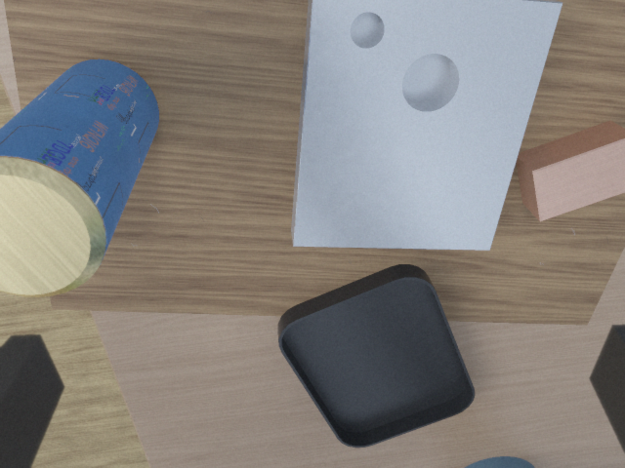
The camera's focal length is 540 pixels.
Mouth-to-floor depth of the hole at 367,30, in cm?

1.2

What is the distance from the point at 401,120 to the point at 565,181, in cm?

10.4

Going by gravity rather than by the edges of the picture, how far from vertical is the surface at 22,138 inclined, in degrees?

0

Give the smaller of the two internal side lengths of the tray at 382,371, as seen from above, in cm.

10.8

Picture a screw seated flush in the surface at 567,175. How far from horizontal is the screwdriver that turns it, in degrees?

90

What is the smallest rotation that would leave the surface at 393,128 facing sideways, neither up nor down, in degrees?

90

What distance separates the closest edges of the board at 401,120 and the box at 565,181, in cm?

0.8

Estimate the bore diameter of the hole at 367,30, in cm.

1.7

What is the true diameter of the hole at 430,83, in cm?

3.0

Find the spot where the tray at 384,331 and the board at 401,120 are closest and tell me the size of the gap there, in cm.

2.4

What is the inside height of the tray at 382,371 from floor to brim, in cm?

1.3

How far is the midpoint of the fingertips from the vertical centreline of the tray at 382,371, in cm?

23.0

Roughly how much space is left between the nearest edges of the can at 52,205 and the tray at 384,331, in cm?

14.4

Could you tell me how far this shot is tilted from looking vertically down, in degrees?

31

